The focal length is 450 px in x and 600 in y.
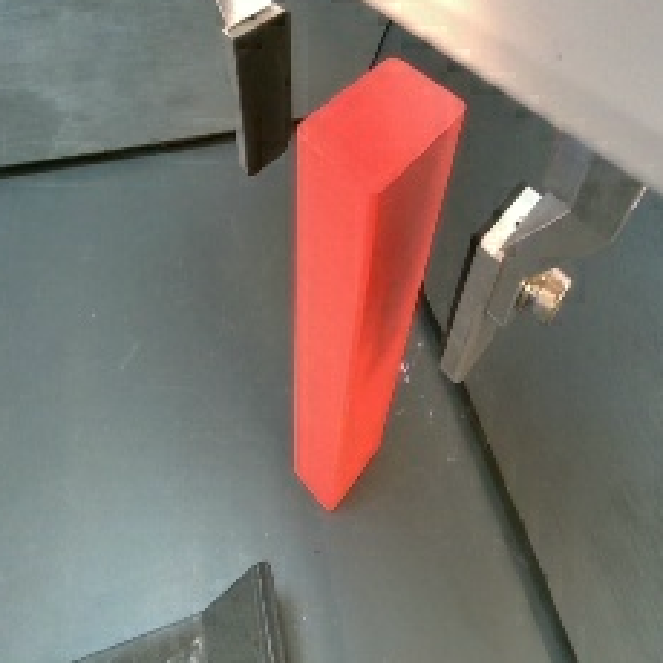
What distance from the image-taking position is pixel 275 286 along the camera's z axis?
0.283 m

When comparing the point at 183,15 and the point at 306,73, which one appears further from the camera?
the point at 306,73

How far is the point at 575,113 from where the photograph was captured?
6.5 centimetres

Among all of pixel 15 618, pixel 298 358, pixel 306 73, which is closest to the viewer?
pixel 298 358

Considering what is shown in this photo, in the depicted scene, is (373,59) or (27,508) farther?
(373,59)

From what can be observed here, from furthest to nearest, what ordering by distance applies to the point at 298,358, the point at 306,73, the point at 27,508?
the point at 306,73 → the point at 27,508 → the point at 298,358

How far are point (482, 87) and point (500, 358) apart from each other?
0.134 meters

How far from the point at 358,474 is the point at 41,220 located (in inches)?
9.57

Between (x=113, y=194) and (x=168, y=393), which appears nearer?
(x=168, y=393)

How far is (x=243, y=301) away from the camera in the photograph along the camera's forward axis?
27.6 centimetres

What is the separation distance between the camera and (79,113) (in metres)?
0.311

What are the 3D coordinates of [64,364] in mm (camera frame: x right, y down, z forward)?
(-148, 14, 247)

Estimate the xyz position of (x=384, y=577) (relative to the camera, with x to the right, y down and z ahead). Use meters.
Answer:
(0.025, 0.085, 0.208)

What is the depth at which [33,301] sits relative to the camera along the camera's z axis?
0.264m

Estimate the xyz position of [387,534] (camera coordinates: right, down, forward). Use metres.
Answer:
(0.027, 0.073, 0.217)

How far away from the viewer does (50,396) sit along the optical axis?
0.778ft

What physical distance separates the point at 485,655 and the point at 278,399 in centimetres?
13.4

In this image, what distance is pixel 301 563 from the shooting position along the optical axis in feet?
0.684

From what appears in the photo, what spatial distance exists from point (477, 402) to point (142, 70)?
0.281 m

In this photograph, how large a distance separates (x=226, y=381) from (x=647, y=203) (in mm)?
218

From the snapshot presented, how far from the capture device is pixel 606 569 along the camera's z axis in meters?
0.189

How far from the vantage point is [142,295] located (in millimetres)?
272

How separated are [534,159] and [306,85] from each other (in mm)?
183
